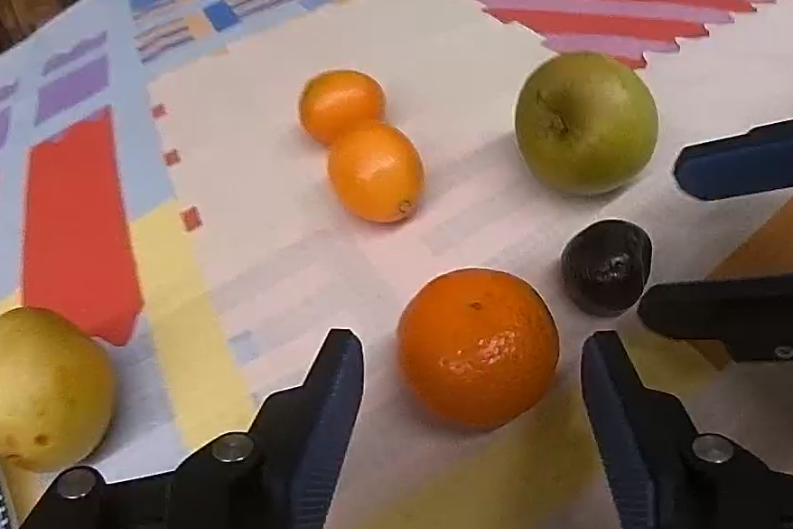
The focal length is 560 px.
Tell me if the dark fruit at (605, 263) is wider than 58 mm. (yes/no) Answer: no
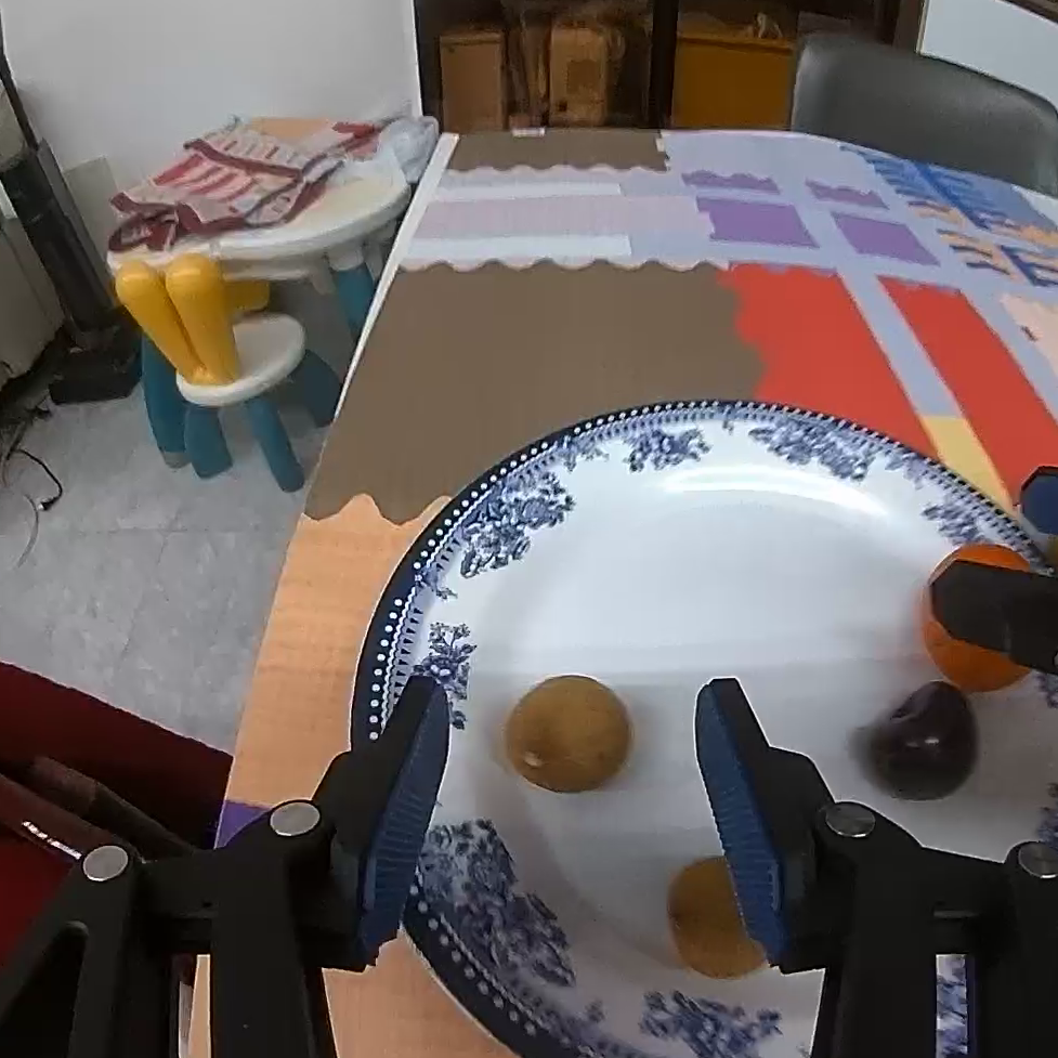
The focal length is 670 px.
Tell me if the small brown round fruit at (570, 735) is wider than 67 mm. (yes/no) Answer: no
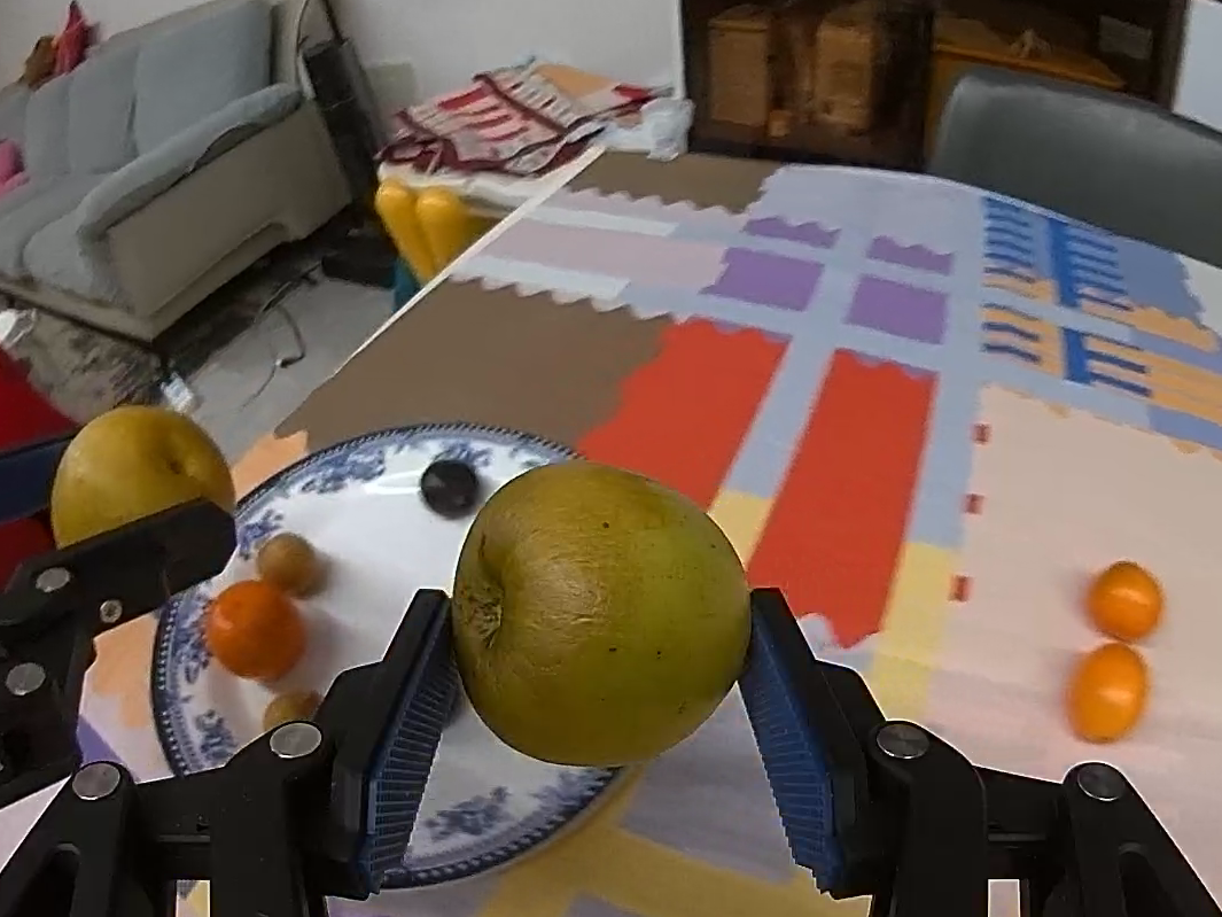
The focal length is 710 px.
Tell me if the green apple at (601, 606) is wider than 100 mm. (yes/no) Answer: no
